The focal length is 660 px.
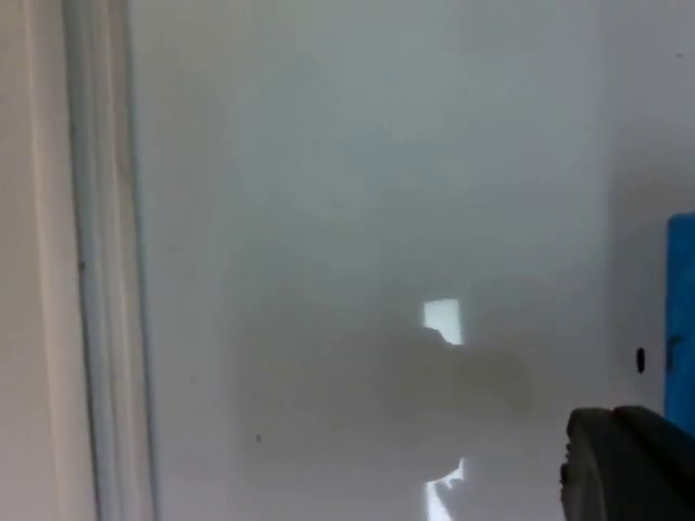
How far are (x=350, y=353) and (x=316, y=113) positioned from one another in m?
0.049

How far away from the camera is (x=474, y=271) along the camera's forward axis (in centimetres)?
14.2

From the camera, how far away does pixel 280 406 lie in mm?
133

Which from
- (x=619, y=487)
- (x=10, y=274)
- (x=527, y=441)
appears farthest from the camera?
(x=527, y=441)

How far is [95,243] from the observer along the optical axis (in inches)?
4.96

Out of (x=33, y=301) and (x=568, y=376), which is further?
(x=568, y=376)

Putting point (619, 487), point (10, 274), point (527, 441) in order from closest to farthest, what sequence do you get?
point (619, 487) < point (10, 274) < point (527, 441)

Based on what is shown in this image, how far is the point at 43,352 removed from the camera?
12.6 cm

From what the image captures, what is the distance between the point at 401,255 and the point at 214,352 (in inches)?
1.68

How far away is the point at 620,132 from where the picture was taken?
0.150m

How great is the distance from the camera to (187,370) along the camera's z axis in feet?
0.425

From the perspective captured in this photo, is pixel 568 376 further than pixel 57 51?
Yes

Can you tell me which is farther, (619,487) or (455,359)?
(455,359)

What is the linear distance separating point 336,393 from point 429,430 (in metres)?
0.022

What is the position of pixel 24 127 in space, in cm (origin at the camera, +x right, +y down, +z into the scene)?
(-6.1, -2.7, 12.5)

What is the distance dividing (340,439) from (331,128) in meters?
0.063

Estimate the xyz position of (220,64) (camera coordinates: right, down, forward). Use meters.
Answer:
(-0.026, -0.041, 0.131)

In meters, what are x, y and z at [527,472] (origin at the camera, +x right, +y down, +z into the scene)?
(0.038, 0.043, 0.144)

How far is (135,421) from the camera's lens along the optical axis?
128 mm

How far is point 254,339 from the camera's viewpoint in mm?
132

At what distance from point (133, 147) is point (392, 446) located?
7.9cm

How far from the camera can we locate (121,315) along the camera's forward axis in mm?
127
